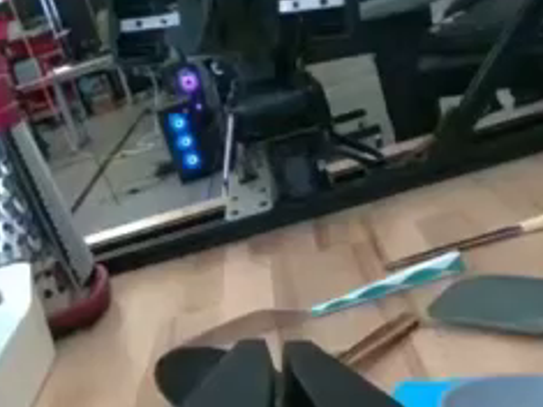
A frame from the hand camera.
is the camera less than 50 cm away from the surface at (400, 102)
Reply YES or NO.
NO

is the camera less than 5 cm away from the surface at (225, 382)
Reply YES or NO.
NO

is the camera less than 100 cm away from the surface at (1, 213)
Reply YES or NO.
YES

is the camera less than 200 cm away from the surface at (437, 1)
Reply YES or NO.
YES

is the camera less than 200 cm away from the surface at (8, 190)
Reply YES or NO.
YES

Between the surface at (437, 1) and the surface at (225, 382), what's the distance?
About 109.9 cm.

